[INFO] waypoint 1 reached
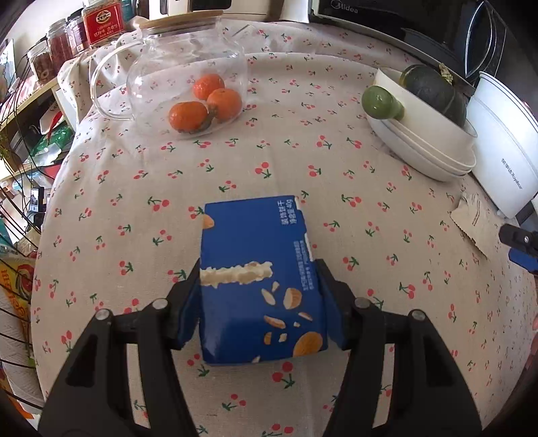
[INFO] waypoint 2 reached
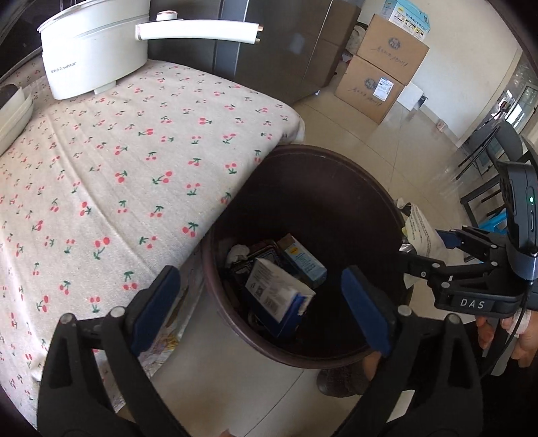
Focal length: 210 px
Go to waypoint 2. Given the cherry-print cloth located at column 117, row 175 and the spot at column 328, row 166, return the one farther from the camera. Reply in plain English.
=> The spot at column 328, row 166, by depth.
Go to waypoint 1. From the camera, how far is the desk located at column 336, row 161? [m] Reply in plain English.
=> Roughly 0.179 m from the viewpoint.
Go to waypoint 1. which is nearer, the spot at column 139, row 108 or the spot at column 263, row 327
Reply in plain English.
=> It looks like the spot at column 263, row 327 is nearer.
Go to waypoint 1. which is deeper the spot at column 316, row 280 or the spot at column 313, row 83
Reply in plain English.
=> The spot at column 313, row 83, by depth.
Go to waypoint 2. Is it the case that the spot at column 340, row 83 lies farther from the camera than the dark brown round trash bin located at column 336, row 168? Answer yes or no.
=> yes
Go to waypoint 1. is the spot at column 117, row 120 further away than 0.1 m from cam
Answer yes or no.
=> yes
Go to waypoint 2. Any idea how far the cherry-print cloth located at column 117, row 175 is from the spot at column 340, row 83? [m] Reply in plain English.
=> 1.205 m or so.
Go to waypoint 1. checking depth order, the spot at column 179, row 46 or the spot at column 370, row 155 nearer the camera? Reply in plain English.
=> The spot at column 179, row 46 is the nearer one.
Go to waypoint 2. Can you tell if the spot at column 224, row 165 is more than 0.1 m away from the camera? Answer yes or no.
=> yes
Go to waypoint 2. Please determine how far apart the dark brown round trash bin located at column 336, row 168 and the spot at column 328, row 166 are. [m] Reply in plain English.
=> It comes to 0.013 m.
